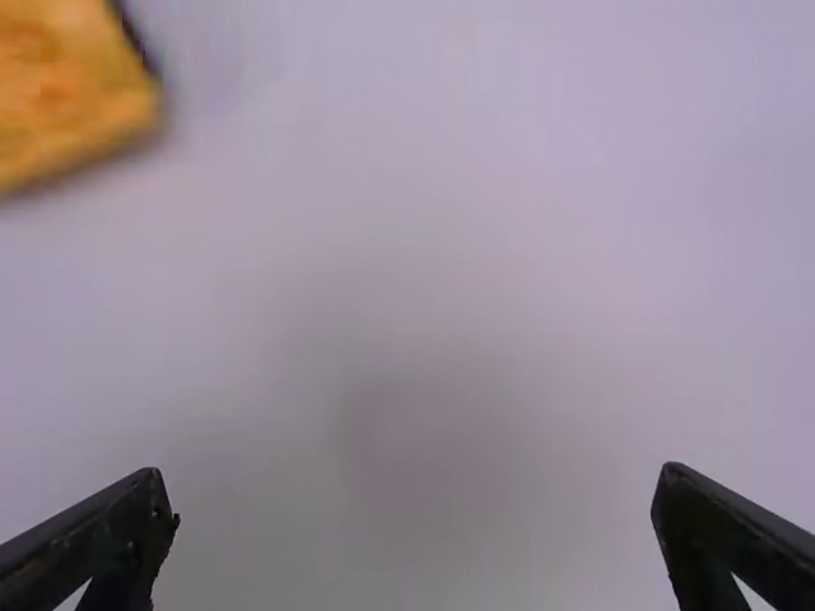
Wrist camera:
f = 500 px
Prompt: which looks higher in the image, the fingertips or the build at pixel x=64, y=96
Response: In the image, the build at pixel x=64, y=96 appears higher than the fingertips.

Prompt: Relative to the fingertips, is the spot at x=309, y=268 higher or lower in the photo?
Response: In the photo, the spot at x=309, y=268 appears higher than the fingertips.

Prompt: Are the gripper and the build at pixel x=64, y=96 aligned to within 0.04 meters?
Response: No

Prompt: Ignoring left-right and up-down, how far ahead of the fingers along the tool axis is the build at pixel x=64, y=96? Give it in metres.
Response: Something like 0.051 meters.

